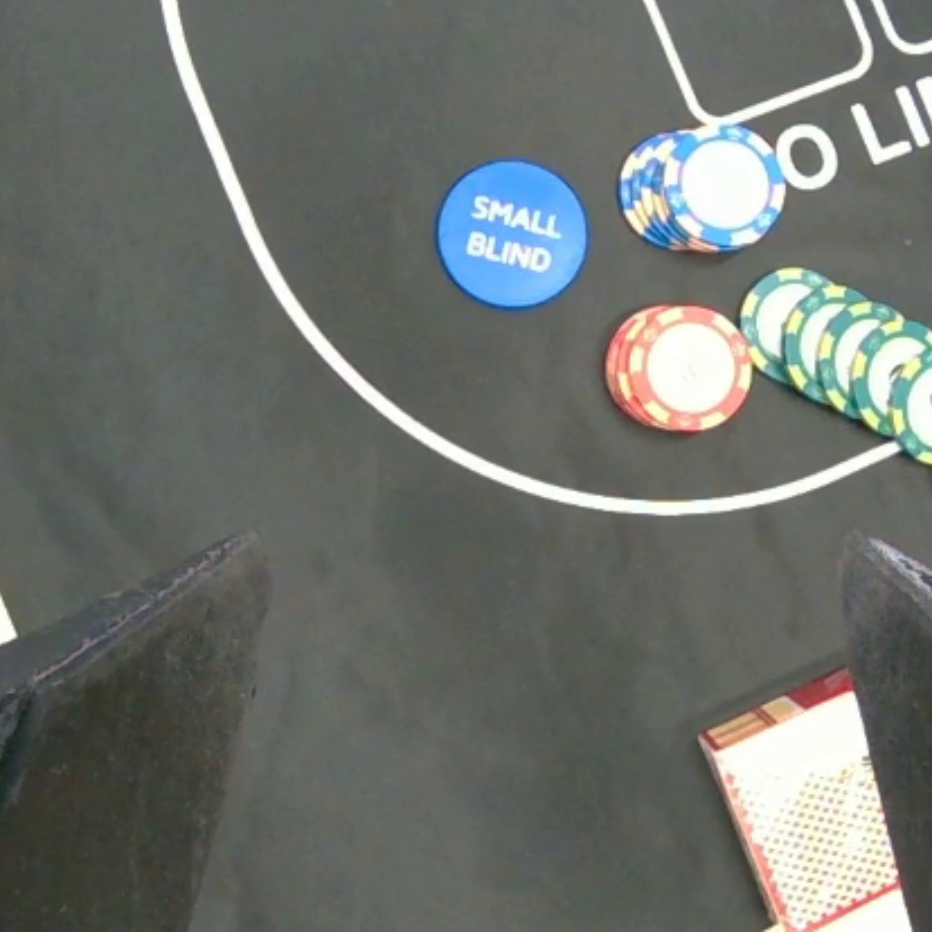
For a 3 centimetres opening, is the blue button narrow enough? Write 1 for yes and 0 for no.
0
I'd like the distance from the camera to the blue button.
31.6 centimetres.
